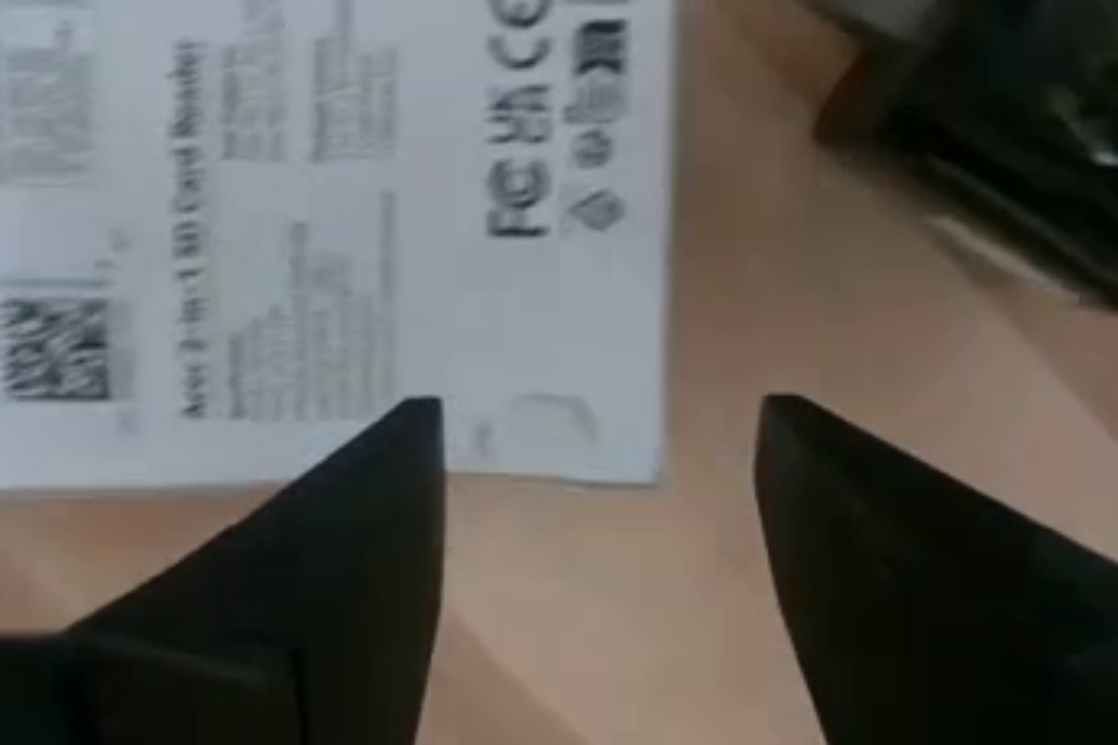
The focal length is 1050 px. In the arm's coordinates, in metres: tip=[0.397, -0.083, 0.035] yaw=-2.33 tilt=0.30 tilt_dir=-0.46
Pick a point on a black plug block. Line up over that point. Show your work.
Black plug block: pixel (1058, 124)
Spot straight below the gripper: (613, 400)
Gap right in the picture ≈ 0.048 m
Gap up in the picture ≈ 0.033 m
Picture right, in the arm's axes = (cos(yaw), sin(yaw)) = (cos(-2.33), sin(-2.33)) = (-0.688, -0.725)
Picture up, in the arm's axes = (-sin(yaw), cos(yaw)) = (0.725, -0.688)
Move = gap right * picture right + gap up * picture up = 0.048 * (-0.688, -0.725) + 0.033 * (0.725, -0.688) = (-0.009, -0.058) m
Goal = tip + move = (0.397, -0.083) + (-0.009, -0.058) = (0.388, -0.141) m
Distance to move = sqrt((-0.009)^2 + (-0.058)^2) = 0.059 m
Lined up already (within 0.02 m)? 0.059 >= 0.02, so no
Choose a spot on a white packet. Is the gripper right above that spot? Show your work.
White packet: pixel (189, 124)
Spot straight below the gripper: (613, 400)
Gap right in the picture ≈ -0.051 m
Gap up in the picture ≈ 0.035 m
Picture right, in the arm's axes = (cos(yaw), sin(yaw)) = (cos(-2.33), sin(-2.33)) = (-0.688, -0.725)
Picture up, in the arm's axes = (-sin(yaw), cos(yaw)) = (0.725, -0.688)
Move = gap right * picture right + gap up * picture up = -0.051 * (-0.688, -0.725) + 0.035 * (0.725, -0.688) = (0.060, 0.013) m
Goal = tip + move = (0.397, -0.083) + (0.060, 0.013) = (0.457, -0.070) m
Distance to move = sqrt(0.060^2 + 0.013^2) = 0.061 m
Lined up (within 0.02 m)? 0.061 >= 0.02, so no
